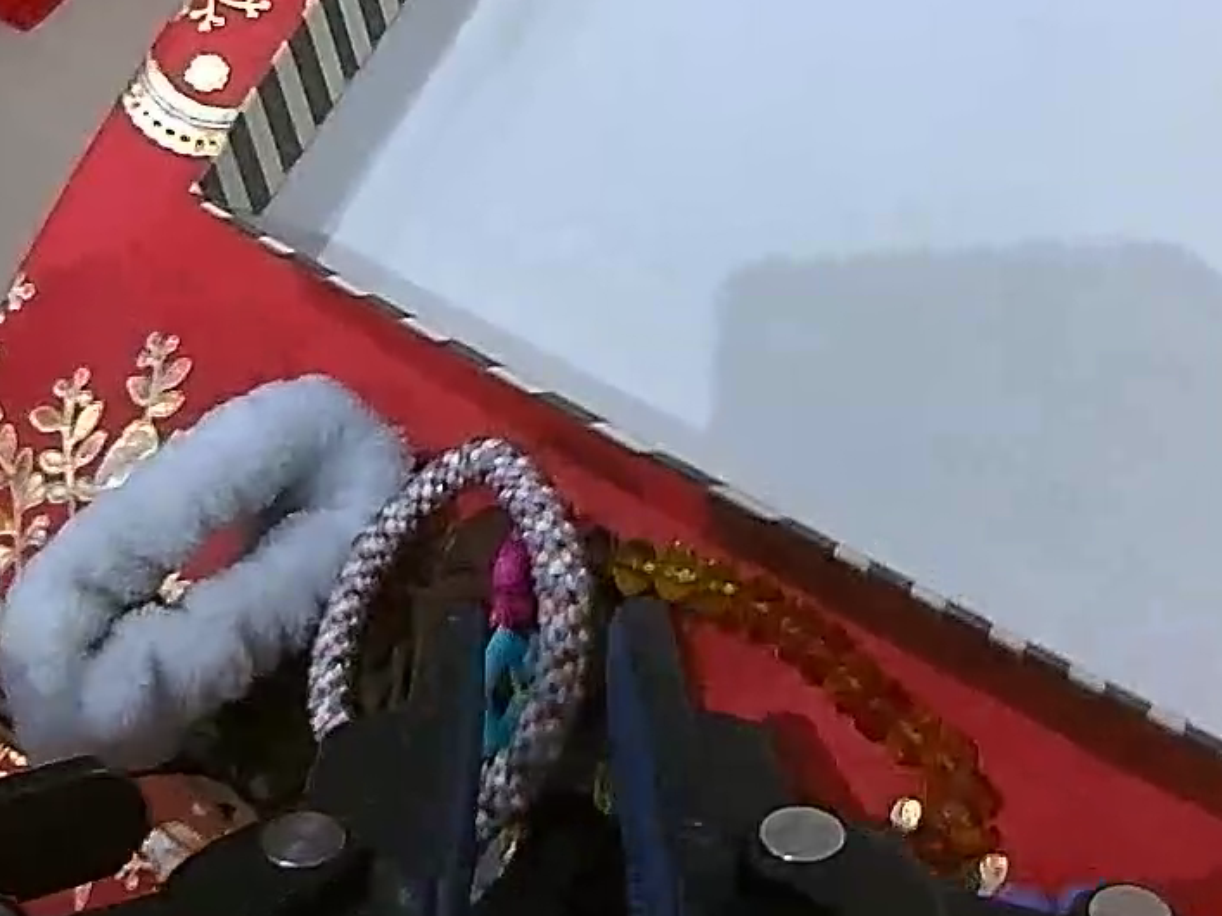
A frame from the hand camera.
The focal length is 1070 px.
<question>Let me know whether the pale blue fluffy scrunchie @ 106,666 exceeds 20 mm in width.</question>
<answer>yes</answer>
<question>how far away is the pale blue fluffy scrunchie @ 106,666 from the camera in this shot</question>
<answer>155 mm or so.</answer>
